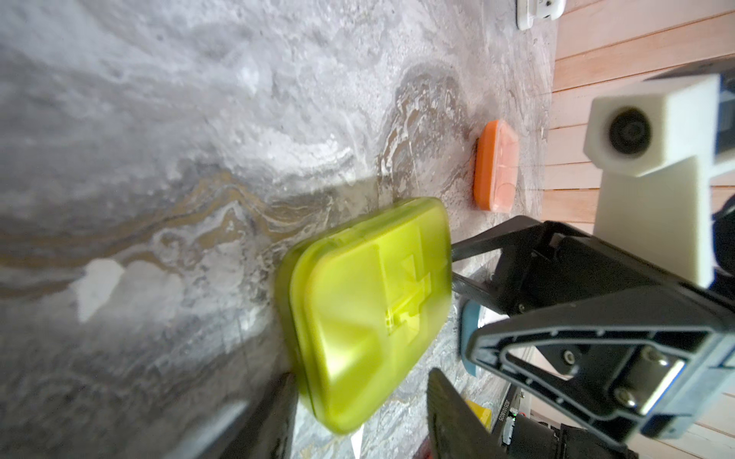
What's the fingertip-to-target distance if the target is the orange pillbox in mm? 180 mm.
